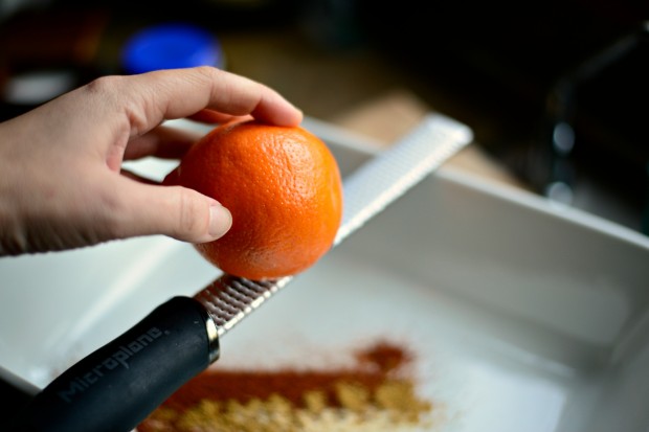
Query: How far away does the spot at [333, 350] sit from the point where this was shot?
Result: ~52.9 centimeters
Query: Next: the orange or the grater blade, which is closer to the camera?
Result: the orange
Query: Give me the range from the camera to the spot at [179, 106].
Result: ~42.1 centimeters
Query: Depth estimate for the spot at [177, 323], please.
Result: ~43.1 centimeters
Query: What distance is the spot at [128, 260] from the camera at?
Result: ~56.6 centimeters
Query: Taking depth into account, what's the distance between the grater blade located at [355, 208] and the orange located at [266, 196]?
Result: ~9.7 centimeters
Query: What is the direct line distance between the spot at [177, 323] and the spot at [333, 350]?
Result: ~12.0 centimeters
